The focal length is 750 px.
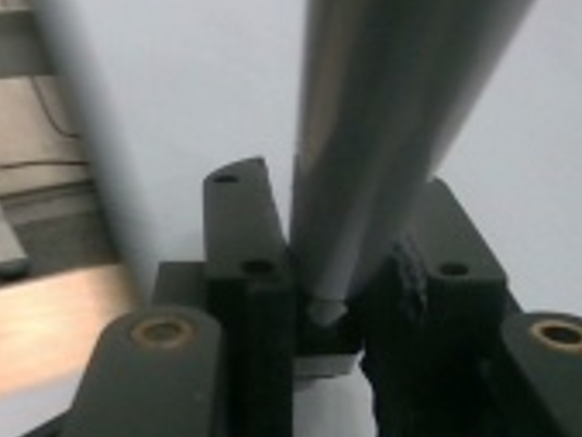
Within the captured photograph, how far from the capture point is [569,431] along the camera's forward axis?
0.211ft

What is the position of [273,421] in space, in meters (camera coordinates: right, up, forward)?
(-0.002, -0.025, 0.089)

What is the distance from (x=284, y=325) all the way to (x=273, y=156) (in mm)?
52

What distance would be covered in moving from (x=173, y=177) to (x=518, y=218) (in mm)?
75

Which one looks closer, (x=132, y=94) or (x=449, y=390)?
(x=449, y=390)

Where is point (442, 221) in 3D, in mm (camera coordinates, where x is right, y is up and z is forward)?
(20, -1, 98)

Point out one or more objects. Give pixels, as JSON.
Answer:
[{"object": "grey marker", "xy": [401, 73]}]

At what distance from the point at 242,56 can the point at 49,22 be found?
0.034 meters

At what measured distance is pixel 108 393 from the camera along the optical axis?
0.068 m

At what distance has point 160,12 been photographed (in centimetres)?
13.4

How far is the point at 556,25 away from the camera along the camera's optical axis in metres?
0.186

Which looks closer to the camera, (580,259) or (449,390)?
(449,390)

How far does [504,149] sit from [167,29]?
0.075 meters

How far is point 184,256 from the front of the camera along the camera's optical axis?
4.64 inches

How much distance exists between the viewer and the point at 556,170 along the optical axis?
16.8 centimetres

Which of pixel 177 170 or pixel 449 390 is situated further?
pixel 177 170

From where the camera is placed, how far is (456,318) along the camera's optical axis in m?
0.086

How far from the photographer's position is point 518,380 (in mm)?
74
